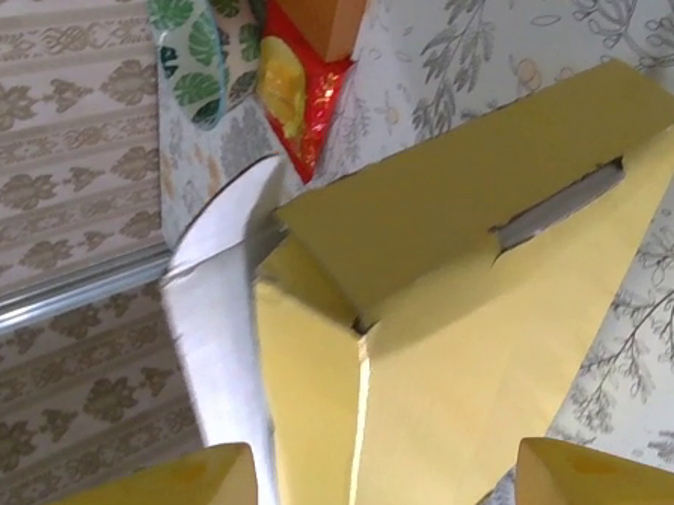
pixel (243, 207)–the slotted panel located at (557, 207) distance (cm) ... 7.5
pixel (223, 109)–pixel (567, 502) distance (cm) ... 35.5
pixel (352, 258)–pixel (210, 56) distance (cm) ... 37.5
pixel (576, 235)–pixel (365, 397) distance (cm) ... 7.1
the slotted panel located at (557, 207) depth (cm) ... 14.0
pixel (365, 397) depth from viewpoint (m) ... 0.133
